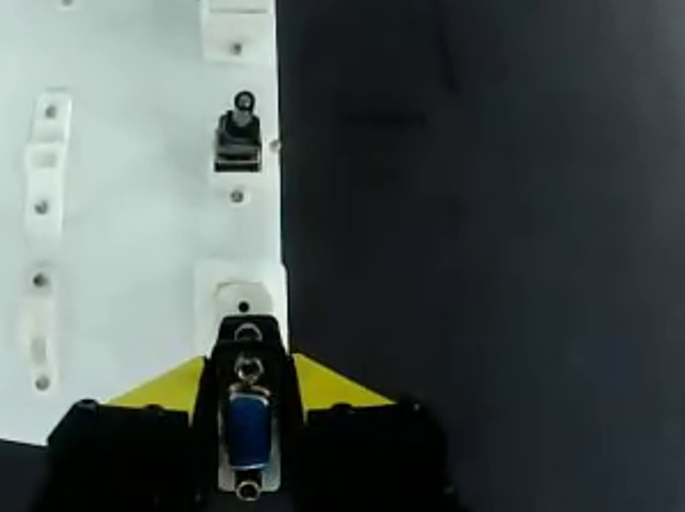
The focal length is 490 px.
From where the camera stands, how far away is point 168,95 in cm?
17.9

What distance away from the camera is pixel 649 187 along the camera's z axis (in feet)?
0.820

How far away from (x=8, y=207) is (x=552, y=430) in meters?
0.275

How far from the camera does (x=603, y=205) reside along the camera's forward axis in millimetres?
239

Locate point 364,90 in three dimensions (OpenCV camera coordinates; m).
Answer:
(0.011, -0.073, 0.208)

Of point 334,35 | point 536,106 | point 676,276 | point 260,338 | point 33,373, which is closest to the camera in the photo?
point 260,338

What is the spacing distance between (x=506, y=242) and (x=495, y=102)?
0.068 meters

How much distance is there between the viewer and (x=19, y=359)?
161mm

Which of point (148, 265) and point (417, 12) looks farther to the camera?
point (417, 12)

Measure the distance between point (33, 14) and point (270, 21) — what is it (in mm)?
110

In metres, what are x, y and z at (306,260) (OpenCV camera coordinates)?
(-0.014, 0.002, 0.199)

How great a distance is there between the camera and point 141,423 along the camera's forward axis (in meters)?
0.080

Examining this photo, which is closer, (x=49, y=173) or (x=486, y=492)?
(x=49, y=173)

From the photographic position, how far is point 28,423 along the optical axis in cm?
16.1

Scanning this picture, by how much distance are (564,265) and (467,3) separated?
0.469 feet

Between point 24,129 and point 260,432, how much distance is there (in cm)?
15.6

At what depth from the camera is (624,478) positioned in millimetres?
241

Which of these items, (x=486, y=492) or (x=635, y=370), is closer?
(x=486, y=492)

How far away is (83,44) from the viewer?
0.170 m

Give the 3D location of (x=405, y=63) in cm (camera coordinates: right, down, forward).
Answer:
(3.1, -8.9, 21.4)

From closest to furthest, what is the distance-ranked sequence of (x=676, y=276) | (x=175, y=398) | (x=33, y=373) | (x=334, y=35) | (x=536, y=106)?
(x=175, y=398)
(x=33, y=373)
(x=334, y=35)
(x=536, y=106)
(x=676, y=276)

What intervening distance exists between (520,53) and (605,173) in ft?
0.265

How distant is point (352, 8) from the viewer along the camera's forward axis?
0.685 feet
